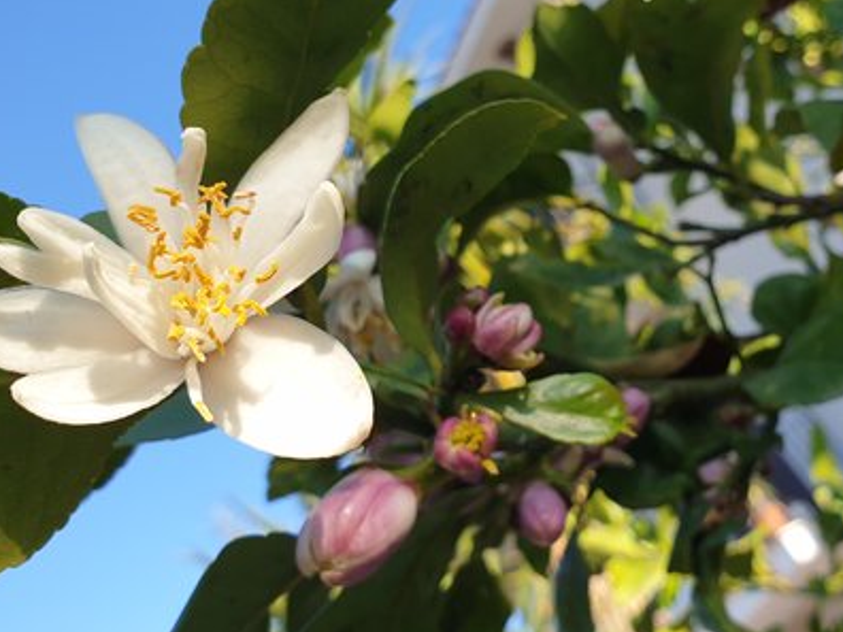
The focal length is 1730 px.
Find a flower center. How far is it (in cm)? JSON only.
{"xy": [201, 264], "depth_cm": 21.1}
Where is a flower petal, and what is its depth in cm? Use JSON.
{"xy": [39, 330], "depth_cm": 19.7}
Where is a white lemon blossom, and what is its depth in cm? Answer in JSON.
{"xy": [184, 292], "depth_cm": 20.6}
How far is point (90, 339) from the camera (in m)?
0.20
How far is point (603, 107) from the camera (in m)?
0.31
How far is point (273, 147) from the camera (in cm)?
21.0
